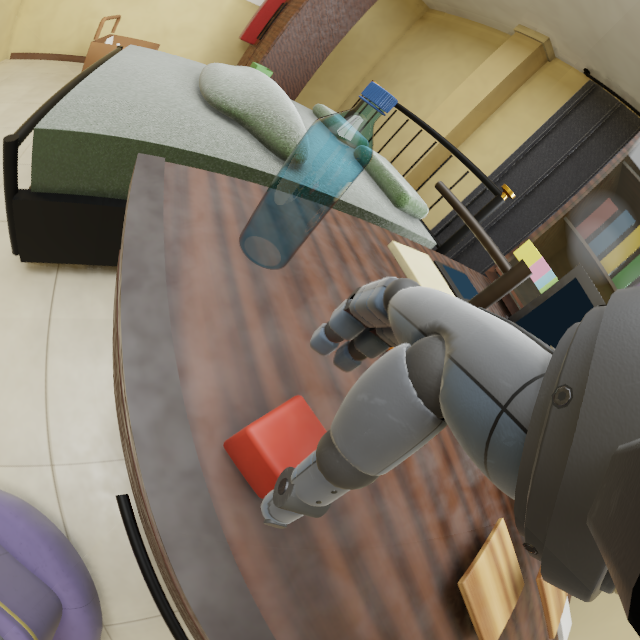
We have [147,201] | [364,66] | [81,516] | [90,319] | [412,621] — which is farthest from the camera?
[364,66]

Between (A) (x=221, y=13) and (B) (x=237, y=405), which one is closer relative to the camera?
(B) (x=237, y=405)

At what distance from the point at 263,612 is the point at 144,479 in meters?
0.120

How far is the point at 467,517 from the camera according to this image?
27.6 centimetres

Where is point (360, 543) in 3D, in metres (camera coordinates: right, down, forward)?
(0.034, 0.187, 0.192)

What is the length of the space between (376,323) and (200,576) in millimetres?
183

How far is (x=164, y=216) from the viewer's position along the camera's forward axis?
0.880 feet

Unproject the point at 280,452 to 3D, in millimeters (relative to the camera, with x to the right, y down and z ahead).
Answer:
(-23, 77, 156)

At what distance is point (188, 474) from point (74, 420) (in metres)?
0.833

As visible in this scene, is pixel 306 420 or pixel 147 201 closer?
pixel 306 420

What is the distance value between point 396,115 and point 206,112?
3.118 m

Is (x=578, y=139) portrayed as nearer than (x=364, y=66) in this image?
Yes

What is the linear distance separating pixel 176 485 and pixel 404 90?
436.5 centimetres

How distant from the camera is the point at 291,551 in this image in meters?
0.162

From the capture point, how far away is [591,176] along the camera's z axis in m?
1.395

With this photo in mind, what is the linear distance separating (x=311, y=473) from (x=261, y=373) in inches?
6.25

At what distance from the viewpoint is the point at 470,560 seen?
23.6 centimetres

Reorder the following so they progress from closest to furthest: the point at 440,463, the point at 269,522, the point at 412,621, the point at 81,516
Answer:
1. the point at 269,522
2. the point at 412,621
3. the point at 440,463
4. the point at 81,516

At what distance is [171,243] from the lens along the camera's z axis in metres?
0.256

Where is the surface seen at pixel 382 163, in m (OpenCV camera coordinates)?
(0.404, -1.011, 1.669)

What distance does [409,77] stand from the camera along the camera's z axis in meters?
2.830

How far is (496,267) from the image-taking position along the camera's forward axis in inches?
39.79

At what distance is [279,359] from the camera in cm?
25.9
